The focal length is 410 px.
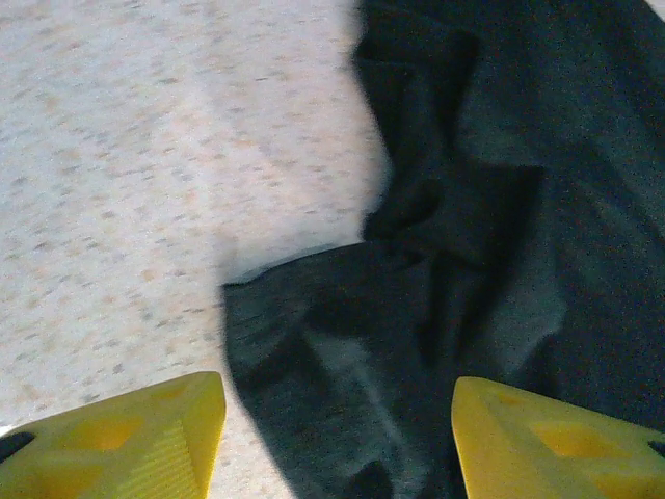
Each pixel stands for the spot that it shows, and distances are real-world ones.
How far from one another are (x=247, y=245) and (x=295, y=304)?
0.03 m

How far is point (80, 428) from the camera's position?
67 millimetres

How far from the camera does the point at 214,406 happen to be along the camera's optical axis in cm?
8.8

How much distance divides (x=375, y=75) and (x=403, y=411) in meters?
0.15

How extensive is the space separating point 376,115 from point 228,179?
0.08 metres

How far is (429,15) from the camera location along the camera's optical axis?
0.665 ft

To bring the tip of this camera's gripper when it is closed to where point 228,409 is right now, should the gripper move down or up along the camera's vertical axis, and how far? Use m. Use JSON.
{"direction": "down", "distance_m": 0.036}

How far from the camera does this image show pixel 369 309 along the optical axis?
16.8 cm

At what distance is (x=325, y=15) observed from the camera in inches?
7.50

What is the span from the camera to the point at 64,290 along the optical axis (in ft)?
0.52

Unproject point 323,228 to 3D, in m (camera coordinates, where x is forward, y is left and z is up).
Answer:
(0.190, 0.004, 0.010)

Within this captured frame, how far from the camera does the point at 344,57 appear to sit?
19.3cm

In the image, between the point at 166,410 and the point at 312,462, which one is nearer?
the point at 166,410

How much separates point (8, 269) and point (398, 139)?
0.17 metres

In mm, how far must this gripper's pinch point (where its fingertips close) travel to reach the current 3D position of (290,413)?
95

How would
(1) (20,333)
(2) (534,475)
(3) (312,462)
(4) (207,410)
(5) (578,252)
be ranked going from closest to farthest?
(2) (534,475)
(4) (207,410)
(1) (20,333)
(3) (312,462)
(5) (578,252)

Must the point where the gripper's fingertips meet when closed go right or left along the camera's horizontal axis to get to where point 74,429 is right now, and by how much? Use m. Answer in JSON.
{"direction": "left", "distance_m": 0.044}

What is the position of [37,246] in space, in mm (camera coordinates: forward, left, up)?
(155, 114, 1)

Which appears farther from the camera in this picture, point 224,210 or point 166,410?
point 224,210

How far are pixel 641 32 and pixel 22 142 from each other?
1.098 feet

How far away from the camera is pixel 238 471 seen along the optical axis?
17.7cm

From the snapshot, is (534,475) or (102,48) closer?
(534,475)

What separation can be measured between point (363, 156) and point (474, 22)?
0.319 feet

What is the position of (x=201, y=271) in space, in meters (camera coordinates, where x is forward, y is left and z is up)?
(0.173, 0.056, -0.010)

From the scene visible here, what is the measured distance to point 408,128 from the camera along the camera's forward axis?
0.18m

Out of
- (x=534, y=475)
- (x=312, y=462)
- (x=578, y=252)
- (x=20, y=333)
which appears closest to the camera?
(x=534, y=475)

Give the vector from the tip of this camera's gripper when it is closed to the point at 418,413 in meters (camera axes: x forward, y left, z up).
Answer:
(0.070, -0.033, -0.032)
